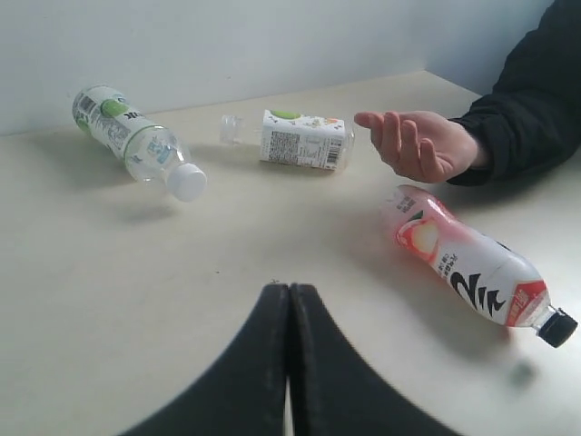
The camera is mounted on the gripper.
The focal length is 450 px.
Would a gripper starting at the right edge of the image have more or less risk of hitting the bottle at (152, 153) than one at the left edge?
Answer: less
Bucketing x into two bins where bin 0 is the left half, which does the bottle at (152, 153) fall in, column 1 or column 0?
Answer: column 0
